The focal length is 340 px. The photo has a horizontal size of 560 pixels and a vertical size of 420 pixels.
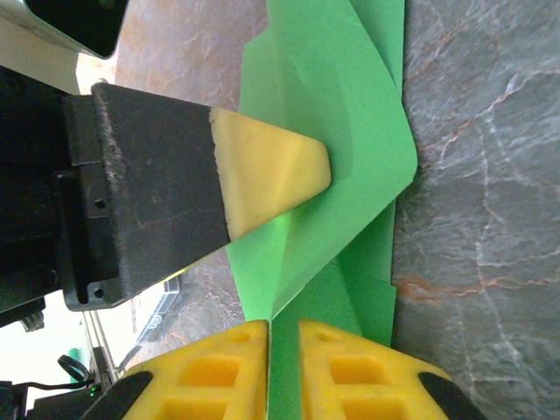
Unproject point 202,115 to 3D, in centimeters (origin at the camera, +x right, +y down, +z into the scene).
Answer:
(-2.1, -2.4, 9.0)

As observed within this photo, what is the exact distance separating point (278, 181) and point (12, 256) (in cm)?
7.6

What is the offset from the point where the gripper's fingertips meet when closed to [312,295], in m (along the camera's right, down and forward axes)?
(0.009, -0.008, 0.014)

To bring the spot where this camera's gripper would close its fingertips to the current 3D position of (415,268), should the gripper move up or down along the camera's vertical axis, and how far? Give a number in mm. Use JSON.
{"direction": "up", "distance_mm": 20}

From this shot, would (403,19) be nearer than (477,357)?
No

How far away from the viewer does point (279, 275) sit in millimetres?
119

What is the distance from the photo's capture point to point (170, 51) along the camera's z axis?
28.6cm

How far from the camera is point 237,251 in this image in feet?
0.514

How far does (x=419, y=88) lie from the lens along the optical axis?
0.088m

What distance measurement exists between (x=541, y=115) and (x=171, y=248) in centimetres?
8.9

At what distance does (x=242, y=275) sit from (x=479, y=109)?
11.0 cm

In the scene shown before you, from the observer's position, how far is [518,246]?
6.7cm

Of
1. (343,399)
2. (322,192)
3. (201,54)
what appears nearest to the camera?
(343,399)

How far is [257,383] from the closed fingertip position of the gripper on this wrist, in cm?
3.0

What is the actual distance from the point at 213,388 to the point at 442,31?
0.311ft

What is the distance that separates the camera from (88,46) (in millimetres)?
119

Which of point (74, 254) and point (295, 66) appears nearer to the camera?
point (74, 254)

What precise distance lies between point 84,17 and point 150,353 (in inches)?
9.18

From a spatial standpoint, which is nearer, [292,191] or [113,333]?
[292,191]

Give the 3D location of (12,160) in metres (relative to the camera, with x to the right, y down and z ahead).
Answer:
(-0.068, -0.012, 0.085)

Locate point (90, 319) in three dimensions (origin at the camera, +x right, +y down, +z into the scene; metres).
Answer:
(-0.295, 0.172, 0.519)

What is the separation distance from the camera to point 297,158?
10.0 centimetres

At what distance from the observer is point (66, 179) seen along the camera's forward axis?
0.100 m

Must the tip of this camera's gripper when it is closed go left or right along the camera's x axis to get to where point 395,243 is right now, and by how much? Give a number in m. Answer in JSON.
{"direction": "right", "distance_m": 0.029}

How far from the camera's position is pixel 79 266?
0.100 metres

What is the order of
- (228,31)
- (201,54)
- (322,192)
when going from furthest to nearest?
(201,54), (228,31), (322,192)

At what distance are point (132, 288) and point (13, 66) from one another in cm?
7.7
